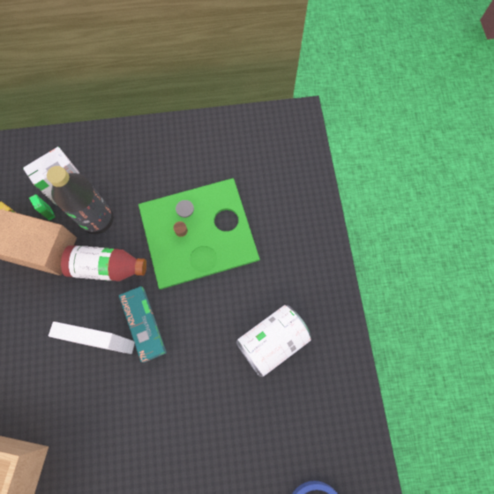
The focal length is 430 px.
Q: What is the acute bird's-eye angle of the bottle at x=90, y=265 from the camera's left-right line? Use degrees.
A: 5
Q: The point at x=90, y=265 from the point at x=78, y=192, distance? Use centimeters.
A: 13
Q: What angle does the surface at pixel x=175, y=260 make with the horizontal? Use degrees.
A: 0
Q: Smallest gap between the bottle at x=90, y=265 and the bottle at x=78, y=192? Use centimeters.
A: 4
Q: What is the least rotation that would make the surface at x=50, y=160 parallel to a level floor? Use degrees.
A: 0
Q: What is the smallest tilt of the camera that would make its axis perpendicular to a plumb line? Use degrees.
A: 72
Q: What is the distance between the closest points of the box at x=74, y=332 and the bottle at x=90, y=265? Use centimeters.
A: 9
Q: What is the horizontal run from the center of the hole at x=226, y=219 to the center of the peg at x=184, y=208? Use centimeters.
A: 8
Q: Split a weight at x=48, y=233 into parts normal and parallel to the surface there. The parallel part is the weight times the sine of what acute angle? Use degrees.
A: 0
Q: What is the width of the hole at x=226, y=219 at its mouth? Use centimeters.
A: 5
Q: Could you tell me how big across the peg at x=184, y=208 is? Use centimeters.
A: 3
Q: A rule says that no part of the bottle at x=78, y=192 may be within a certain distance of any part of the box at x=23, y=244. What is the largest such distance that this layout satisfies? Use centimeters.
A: 2
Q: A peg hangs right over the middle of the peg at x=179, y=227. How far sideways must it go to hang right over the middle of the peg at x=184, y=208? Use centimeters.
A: 5
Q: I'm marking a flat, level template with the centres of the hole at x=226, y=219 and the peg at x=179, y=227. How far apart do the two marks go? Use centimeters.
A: 9
